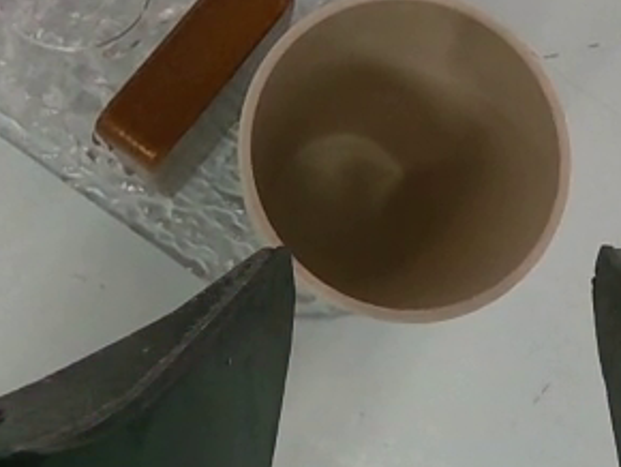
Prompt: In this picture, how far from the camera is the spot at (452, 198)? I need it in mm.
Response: Estimated at 261 millimeters.

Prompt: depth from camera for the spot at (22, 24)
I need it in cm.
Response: Its depth is about 29.4 centimeters.

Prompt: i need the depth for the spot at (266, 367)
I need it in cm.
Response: Somewhere near 13.2 centimeters.

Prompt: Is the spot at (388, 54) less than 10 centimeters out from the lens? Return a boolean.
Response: false

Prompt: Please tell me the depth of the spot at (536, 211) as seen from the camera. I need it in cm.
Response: Its depth is about 19.5 centimeters.

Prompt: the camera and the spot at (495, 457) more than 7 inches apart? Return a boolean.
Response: true

